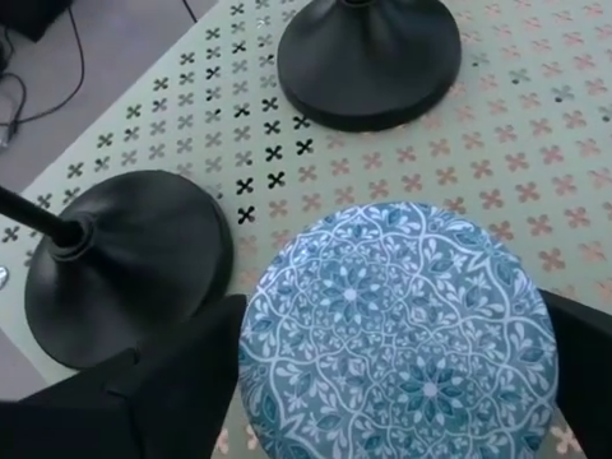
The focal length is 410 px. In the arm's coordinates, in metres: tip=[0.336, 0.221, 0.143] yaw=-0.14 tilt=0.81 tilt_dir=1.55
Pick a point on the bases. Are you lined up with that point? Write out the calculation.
Bases: pixel (125, 260)
Spot straight below the gripper: (382, 305)
Error right in the picture ≈ -0.072 m
Error up in the picture ≈ 0.014 m
Picture right, in the arm's axes = (cos(yaw), sin(yaw)) = (cos(-0.14), sin(-0.14)) = (0.990, -0.140)
Picture up, in the arm's axes = (-sin(yaw), cos(yaw)) = (0.140, 0.990)
Move = error right * picture right + error up * picture up = -0.072 * (0.990, -0.140) + 0.014 * (0.140, 0.990) = (-0.069, 0.024) m
Goal = tip + move = (0.336, 0.221) + (-0.069, 0.024) = (0.267, 0.245) m
Distance to move = sqrt((-0.069)^2 + 0.024^2) = 0.073 m
Lined up (within 0.02 m)? 0.073 >= 0.02, so no
